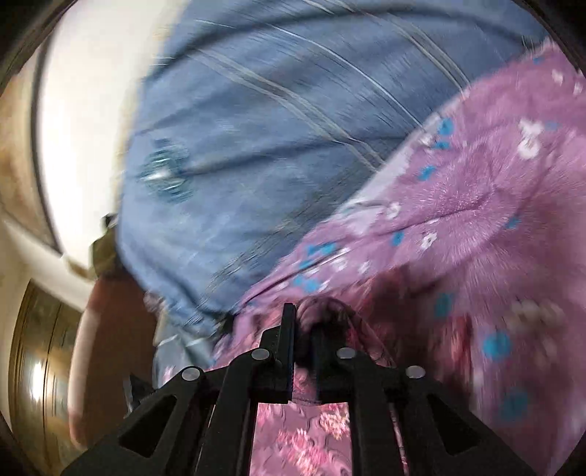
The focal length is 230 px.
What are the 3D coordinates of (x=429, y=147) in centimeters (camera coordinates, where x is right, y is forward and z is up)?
(13.9, 19.0, 10.9)

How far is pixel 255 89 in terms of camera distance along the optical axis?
0.217 metres

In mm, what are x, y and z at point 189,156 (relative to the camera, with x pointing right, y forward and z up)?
(-171, 304, 149)

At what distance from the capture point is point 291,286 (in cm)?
36.5

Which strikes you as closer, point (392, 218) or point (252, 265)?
point (392, 218)

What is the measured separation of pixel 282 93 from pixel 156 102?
0.748 ft

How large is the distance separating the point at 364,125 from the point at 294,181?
121mm

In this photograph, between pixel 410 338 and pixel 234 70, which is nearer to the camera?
pixel 410 338

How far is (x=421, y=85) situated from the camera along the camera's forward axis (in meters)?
0.163

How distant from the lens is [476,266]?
0.144 meters

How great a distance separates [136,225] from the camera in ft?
1.532

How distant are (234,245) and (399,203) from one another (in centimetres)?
29.1

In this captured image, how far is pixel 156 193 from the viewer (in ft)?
1.237

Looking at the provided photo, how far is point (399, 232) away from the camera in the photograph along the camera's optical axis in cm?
22.4

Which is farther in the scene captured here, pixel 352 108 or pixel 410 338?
pixel 352 108

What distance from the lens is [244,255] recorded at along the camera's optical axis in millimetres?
408

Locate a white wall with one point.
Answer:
(81, 110)

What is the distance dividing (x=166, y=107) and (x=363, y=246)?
365 mm
